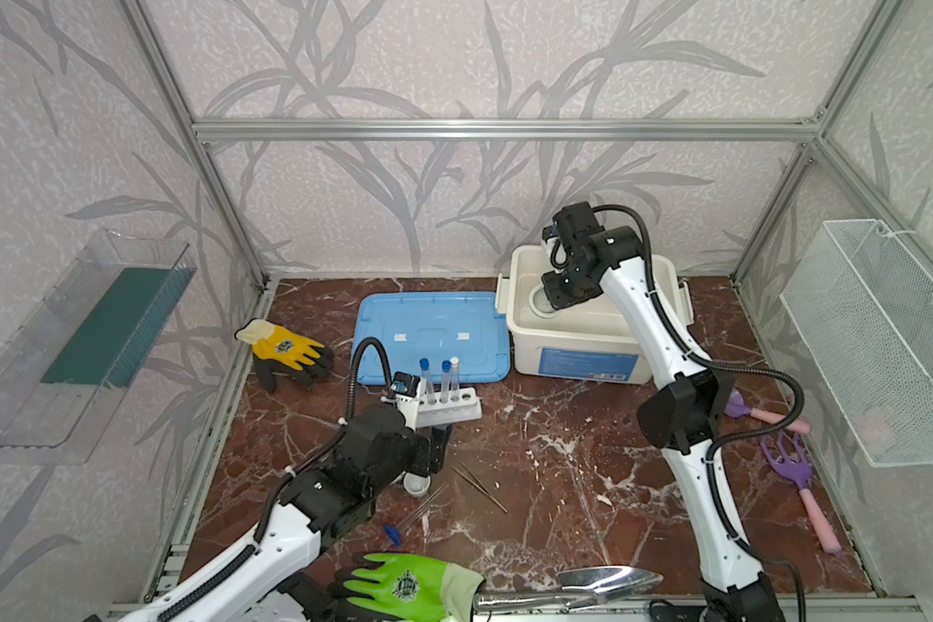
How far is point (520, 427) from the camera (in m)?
0.989
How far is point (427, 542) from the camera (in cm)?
85.0
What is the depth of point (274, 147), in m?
1.021
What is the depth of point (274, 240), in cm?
120.6
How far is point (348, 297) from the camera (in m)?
1.213
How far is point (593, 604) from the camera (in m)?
0.787
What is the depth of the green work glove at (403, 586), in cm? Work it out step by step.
True size ≈ 22.9 cm
Edges: (333, 570), (473, 601)
Size in the image = √((473 − 333)² + (601 − 570)²) = 143 px
Focal length ≈ 500 px
Distance = focal length × true size / size in the image = 500 × 22.9 / 143 = 80.1 cm
